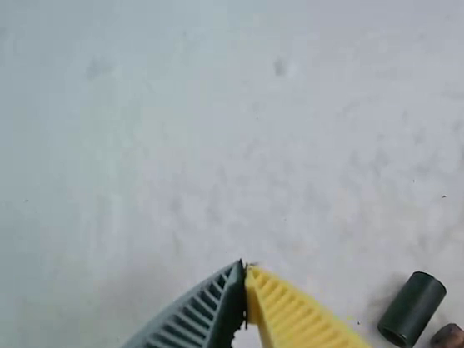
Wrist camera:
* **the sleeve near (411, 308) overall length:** 38 mm
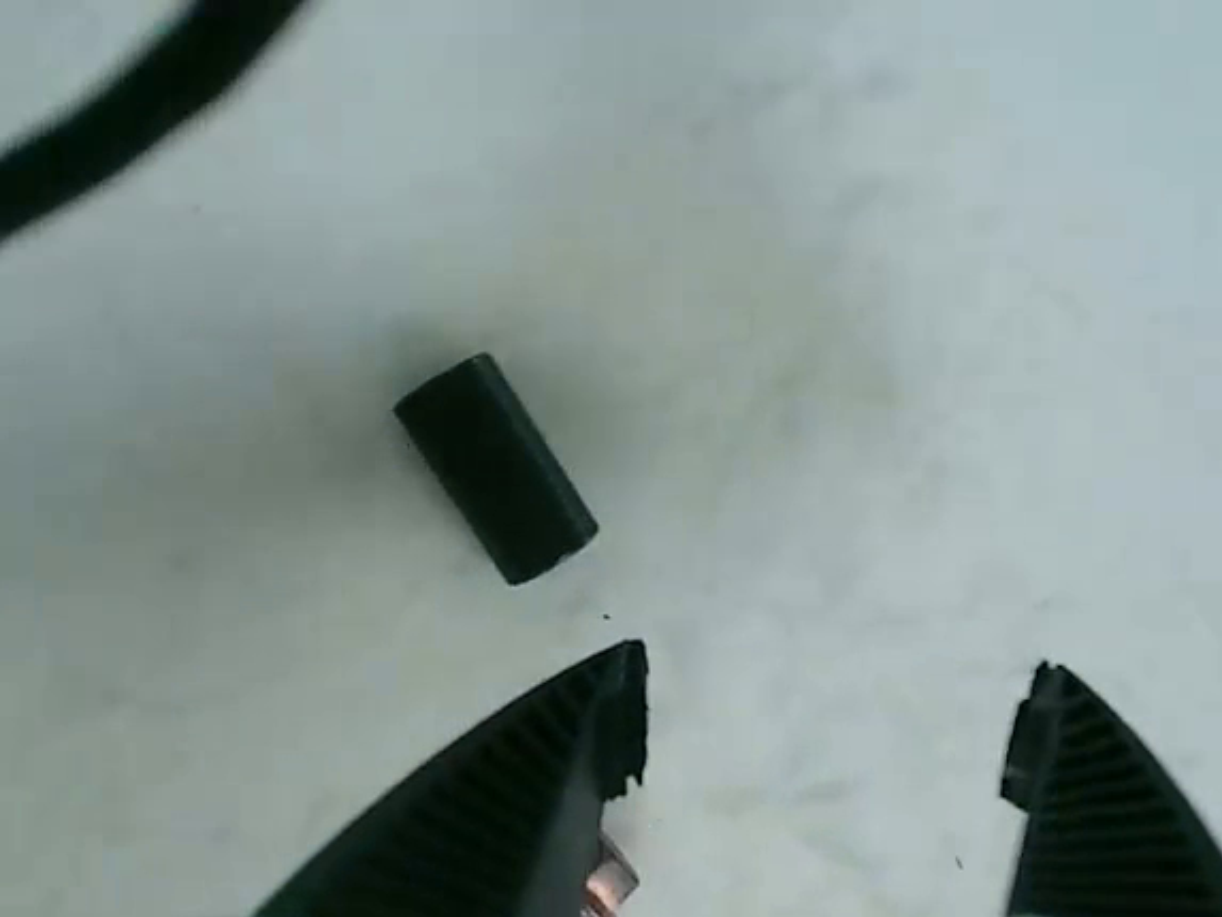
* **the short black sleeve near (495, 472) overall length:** 35 mm
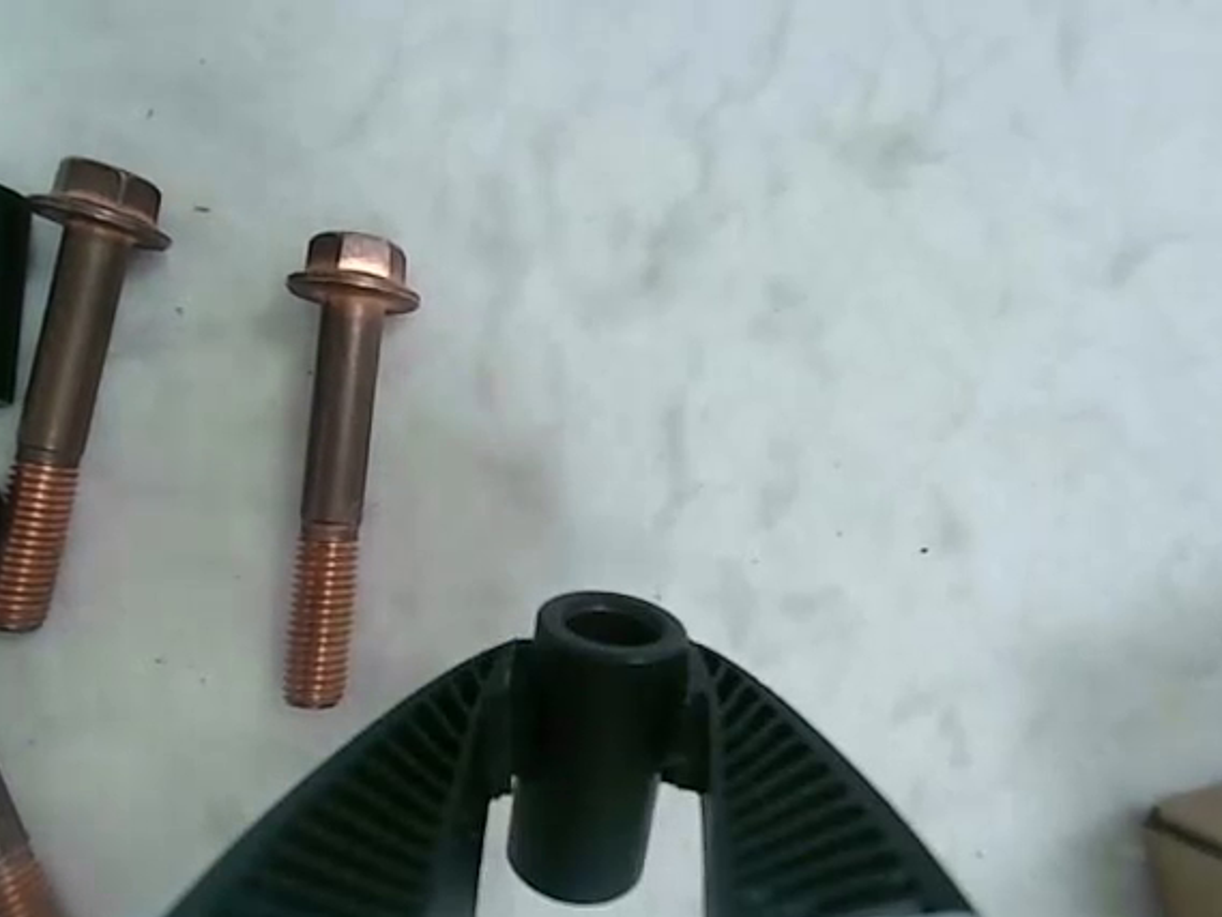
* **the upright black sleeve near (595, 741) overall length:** 40 mm
